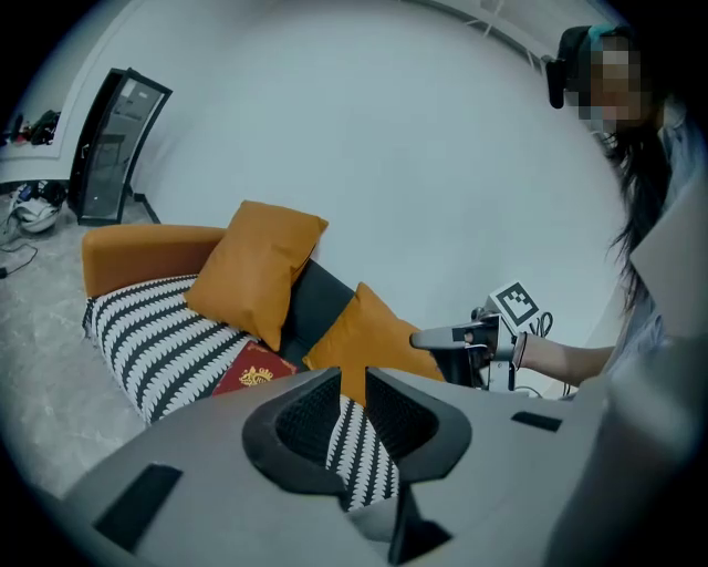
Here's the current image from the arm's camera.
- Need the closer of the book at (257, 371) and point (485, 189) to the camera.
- The book at (257, 371).
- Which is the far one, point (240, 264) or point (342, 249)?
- Point (342, 249).
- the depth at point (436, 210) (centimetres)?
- Approximately 59.2 centimeters.
